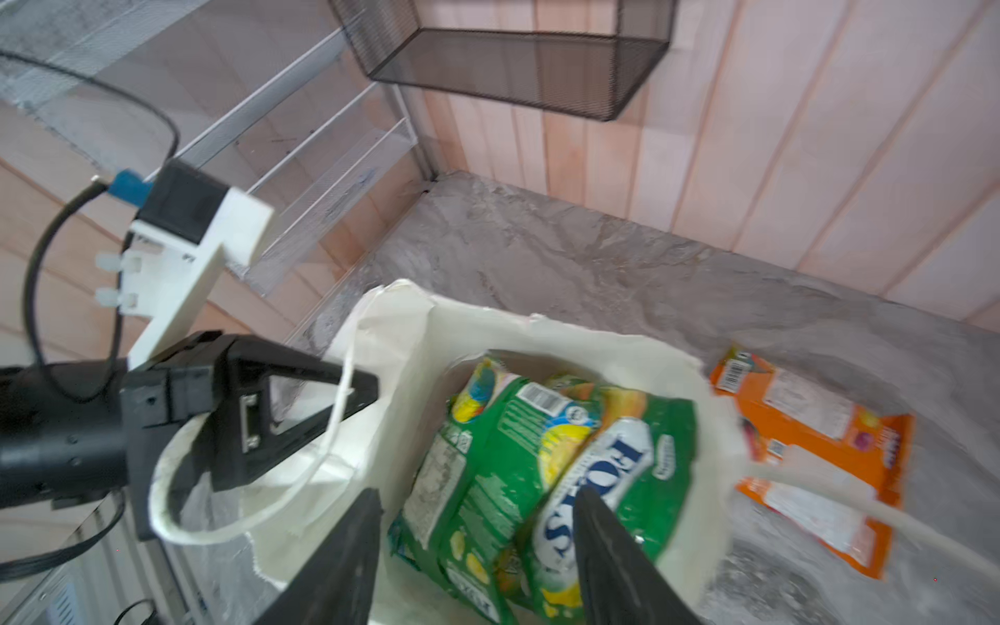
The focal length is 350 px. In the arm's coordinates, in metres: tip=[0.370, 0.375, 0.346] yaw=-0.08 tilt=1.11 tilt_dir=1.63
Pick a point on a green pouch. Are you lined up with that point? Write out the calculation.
Green pouch: pixel (540, 486)
Spot straight below the gripper: (539, 543)
Offset right in the picture ~ 0.003 m
Offset up in the picture ~ 0.025 m
Picture right, in the arm's axes = (cos(yaw), sin(yaw)) = (cos(-0.08), sin(-0.08)) = (0.997, -0.080)
Picture up, in the arm's axes = (-sin(yaw), cos(yaw)) = (0.080, 0.997)
Move = offset right * picture right + offset up * picture up = 0.003 * (0.997, -0.080) + 0.025 * (0.080, 0.997) = (0.005, 0.025) m
New position = tip + move = (0.370, 0.375) + (0.005, 0.025) = (0.375, 0.400) m
Distance to move = sqrt(0.005**2 + 0.025**2) = 0.025 m
Lined up (within 0.02 m)? 0.025 >= 0.02, so no
